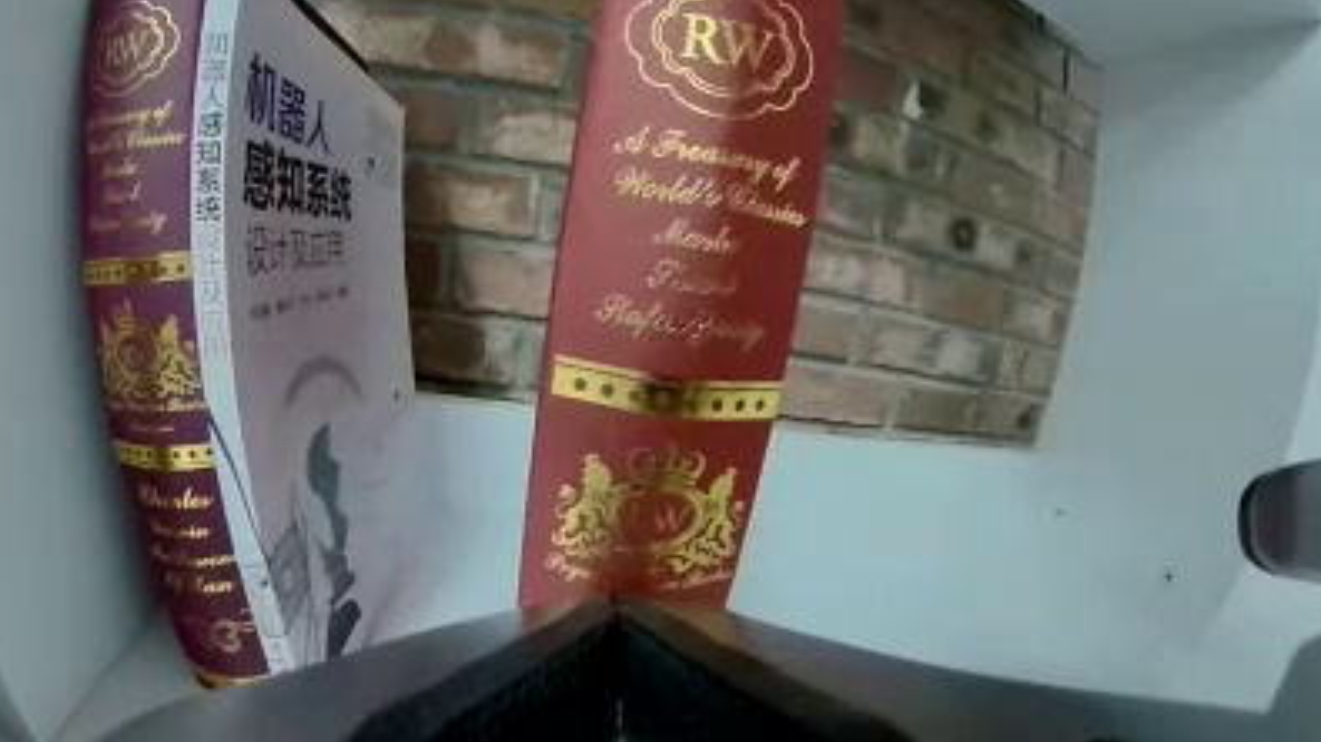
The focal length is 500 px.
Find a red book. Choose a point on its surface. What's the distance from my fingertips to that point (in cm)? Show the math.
Where the fingertips would meet: at (640, 578), depth ~ 11.0 cm
Red book: at (717, 21), depth ~ 9.2 cm
Ahead = object depth - fingertip depth = 9.2 - 11.0 = -1.8 cm
Right of the fingertips ~ 1.5 cm
Down from the fingertips ~ -12.0 cm
Total distance = sqrt(ahead**2 + right**2 + down**2) = sqrt((-1.8)**2 + 1.5**2 + (-12.0)**2) = 12.2 cm
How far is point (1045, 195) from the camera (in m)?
0.45
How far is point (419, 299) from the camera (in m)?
0.38
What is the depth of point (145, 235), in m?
0.12
